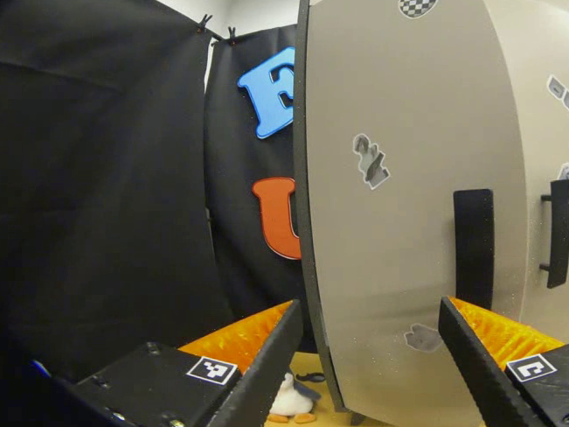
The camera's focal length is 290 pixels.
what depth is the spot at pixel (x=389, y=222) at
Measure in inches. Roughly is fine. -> about 10 inches
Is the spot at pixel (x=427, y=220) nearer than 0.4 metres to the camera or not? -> yes
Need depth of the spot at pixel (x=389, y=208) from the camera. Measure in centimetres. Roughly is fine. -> about 26 centimetres
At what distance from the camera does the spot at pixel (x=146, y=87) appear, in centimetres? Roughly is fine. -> about 72 centimetres
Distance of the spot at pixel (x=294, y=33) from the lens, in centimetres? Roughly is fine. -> about 86 centimetres
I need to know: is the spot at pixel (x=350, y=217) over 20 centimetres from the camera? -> yes
